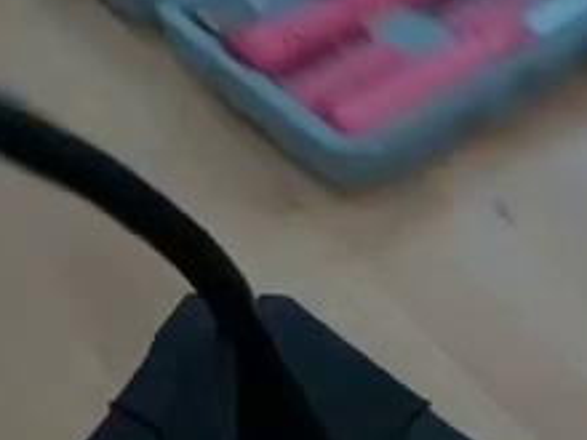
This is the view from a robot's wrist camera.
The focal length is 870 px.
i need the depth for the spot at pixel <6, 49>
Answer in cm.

36.8 cm

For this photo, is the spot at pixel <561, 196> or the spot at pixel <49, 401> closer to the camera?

The spot at pixel <49, 401>

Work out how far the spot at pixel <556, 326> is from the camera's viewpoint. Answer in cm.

27.1 cm

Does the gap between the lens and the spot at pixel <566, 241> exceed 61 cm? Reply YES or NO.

NO

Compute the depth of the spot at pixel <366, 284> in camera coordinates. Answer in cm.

28.0 cm

